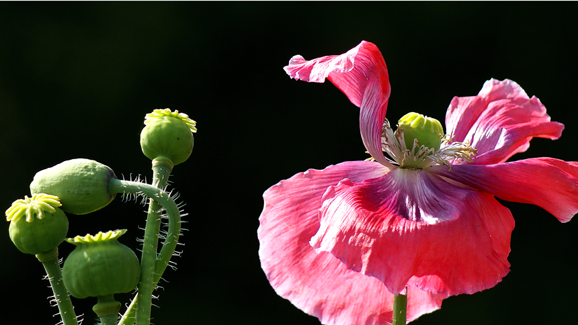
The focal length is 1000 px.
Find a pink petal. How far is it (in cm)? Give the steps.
Location: (417, 233)
Edges: (320, 215), (508, 249)
Apparent size = √((508 − 320)² + (249 − 215)²) = 191 px
Real size ≈ 5.7 cm
Depth = focal length × real size ÷ apparent size = 1000 × 5.7 ÷ 191 = 29.8 cm
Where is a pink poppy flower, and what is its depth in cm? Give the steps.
Location: (410, 200)
Edges: (263, 267), (561, 130)
Apparent size = √((561 − 263)² + (267 − 130)²) = 328 px
Real size ≈ 10.4 cm
Depth = focal length × real size ÷ apparent size = 1000 × 10.4 ÷ 328 = 31.7 cm
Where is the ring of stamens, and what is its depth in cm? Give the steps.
Location: (422, 151)
Edges: (381, 145), (474, 156)
Apparent size = √((474 − 381)² + (156 − 145)²) = 94 px
Real size ≈ 3.2 cm
Depth = focal length × real size ÷ apparent size = 1000 × 3.2 ÷ 94 = 34.0 cm
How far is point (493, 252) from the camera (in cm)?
29.7
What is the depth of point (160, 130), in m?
0.301
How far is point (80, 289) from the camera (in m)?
0.278
